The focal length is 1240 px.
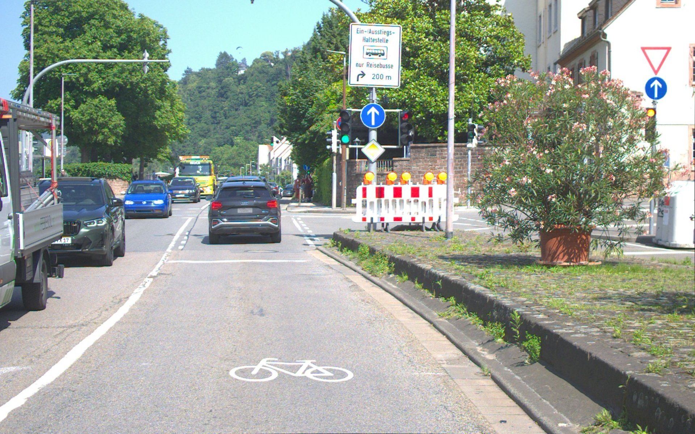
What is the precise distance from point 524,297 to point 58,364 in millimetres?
4468

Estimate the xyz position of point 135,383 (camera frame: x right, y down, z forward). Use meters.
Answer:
(-1.63, 1.32, 9.64)

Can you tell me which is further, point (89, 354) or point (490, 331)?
point (490, 331)

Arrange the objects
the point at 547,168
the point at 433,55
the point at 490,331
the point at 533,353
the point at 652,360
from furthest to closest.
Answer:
the point at 433,55
the point at 547,168
the point at 490,331
the point at 533,353
the point at 652,360

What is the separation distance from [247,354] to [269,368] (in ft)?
2.78

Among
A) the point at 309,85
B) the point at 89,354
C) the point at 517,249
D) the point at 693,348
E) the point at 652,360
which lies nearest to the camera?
the point at 652,360

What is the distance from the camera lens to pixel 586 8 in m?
59.4

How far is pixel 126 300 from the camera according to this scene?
16.2m

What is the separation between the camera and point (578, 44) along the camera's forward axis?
59.4 m

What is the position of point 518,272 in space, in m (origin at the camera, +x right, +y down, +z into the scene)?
(2.07, 0.72, 14.85)

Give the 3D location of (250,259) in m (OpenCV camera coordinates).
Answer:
(-1.81, 0.89, 23.69)

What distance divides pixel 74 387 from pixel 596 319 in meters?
4.14

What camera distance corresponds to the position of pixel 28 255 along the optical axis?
546 inches

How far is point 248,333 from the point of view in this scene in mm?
12607

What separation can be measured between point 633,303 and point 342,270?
10.3m

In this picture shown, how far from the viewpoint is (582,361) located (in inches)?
335

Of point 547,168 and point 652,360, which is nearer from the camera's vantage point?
point 652,360

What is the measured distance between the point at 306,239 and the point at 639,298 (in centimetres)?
1859

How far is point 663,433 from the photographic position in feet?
21.3

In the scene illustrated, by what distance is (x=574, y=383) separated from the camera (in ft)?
28.5

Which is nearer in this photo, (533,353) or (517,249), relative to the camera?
(533,353)

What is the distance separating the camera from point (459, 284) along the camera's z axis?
14756 mm

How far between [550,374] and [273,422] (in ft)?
7.63
